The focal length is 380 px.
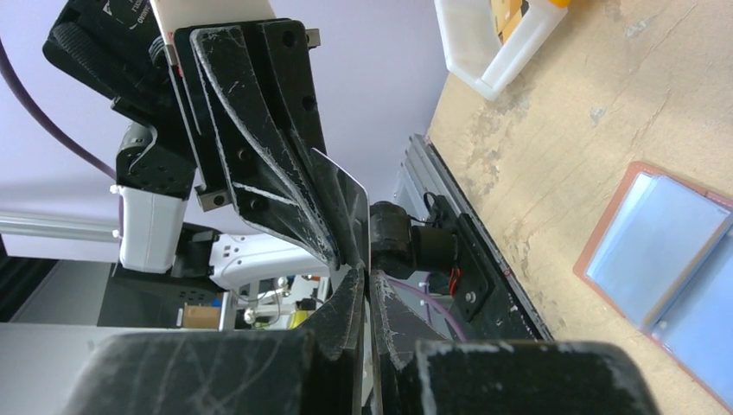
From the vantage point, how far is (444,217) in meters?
0.563

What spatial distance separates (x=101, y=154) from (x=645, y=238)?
807mm

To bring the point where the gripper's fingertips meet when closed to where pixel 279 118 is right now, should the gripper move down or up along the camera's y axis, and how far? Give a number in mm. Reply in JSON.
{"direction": "up", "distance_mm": 73}

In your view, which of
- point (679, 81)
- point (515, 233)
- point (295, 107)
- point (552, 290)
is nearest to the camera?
point (295, 107)

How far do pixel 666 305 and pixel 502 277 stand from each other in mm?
190

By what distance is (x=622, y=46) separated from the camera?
30.6cm

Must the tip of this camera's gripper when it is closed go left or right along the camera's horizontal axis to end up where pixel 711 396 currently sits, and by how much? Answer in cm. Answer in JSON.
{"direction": "right", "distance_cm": 2.9}

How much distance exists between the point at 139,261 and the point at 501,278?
415 millimetres

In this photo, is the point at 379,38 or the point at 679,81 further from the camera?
the point at 379,38

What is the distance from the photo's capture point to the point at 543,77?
398mm

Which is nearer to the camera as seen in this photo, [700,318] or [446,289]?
[700,318]

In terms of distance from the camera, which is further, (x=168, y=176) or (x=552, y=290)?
(x=552, y=290)

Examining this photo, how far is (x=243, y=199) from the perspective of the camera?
8.21 inches

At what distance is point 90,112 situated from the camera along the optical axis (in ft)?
2.044

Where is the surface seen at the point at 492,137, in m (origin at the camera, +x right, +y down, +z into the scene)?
(0.152, -0.096, 0.480)

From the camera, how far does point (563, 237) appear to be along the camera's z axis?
349mm

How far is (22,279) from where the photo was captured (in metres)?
2.818

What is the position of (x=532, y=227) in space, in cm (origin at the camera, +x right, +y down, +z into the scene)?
(16.6, 1.6, 39.0)

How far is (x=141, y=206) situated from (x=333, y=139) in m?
0.423

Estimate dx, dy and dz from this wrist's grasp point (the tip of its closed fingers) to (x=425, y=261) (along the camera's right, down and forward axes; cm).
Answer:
(7.0, 3.8, 34.6)

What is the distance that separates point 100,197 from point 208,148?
2.313ft

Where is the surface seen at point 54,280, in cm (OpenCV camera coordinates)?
(-254.6, 54.1, 296.1)

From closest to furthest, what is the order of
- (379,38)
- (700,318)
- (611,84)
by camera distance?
1. (700,318)
2. (611,84)
3. (379,38)

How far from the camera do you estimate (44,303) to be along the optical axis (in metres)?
2.833

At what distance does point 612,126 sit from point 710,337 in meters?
0.171

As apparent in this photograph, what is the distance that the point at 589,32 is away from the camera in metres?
0.342

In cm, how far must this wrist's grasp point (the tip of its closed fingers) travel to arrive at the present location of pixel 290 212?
6.5
